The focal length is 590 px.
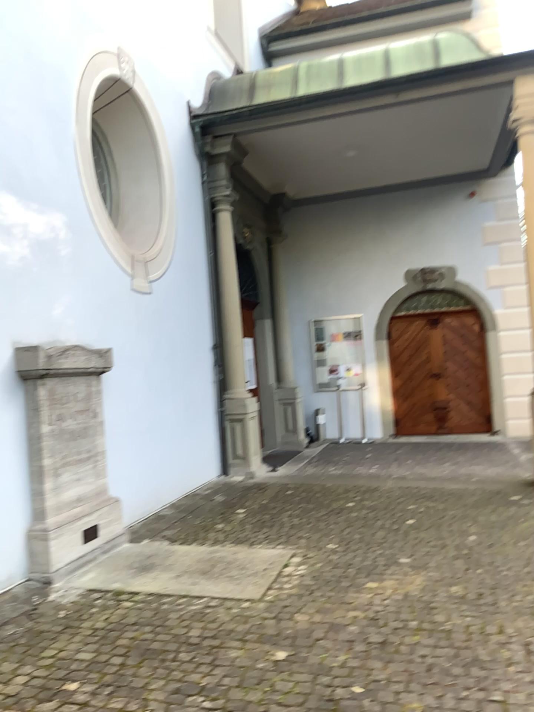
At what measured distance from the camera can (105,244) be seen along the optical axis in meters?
4.89

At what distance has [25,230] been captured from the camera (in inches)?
161

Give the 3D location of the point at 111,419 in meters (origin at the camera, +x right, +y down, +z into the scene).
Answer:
(-1.22, 0.57, 4.66)

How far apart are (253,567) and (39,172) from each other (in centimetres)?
317

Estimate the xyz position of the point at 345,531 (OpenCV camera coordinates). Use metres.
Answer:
(0.63, 1.45, 4.68)

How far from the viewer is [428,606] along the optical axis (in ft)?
10.6

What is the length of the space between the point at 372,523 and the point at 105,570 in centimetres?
214

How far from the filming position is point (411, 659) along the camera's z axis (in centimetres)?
265

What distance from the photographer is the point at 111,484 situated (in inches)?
178

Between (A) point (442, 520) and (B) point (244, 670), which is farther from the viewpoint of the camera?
(A) point (442, 520)

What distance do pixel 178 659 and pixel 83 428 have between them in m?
1.97

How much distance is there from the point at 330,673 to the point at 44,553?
7.12 ft

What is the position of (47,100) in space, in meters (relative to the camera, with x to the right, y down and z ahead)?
(-1.57, -1.78, 4.23)

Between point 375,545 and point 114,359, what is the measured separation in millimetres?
2526

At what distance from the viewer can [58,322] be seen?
4309mm

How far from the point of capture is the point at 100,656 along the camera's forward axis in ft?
9.50

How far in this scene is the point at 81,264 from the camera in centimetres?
462

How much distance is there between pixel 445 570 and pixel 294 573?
96cm

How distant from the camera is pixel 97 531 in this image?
4.19 metres
